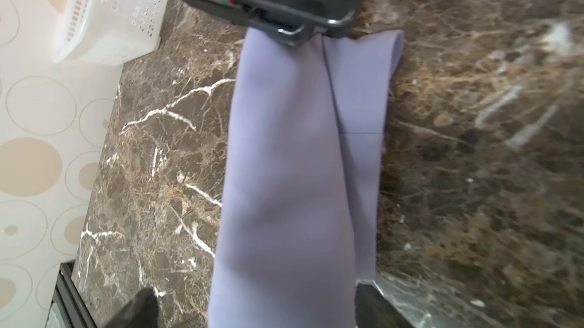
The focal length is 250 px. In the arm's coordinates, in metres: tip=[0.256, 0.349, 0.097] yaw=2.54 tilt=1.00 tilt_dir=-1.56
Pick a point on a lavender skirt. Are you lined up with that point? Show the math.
Lavender skirt: pixel (299, 186)
Spot straight below the gripper: (294, 291)
Offset right in the image ≈ 0.002 m
Offset up in the image ≈ 0.044 m
Image right, in the arm's axes = (cos(yaw), sin(yaw)) = (cos(2.54), sin(2.54)) = (-0.824, 0.566)
Image up, in the arm's axes = (-sin(yaw), cos(yaw)) = (-0.566, -0.824)
Move = offset right × image right + offset up × image up = 0.002 × (-0.824, 0.566) + 0.044 × (-0.566, -0.824) = (-0.027, -0.035) m
New position = tip + move = (0.256, 0.349) + (-0.027, -0.035) = (0.229, 0.314) m
Distance to move = √((-0.027)² + (-0.035)²) = 0.044 m
Lined up (within 0.02 m)? 0.044 ≥ 0.02, so no
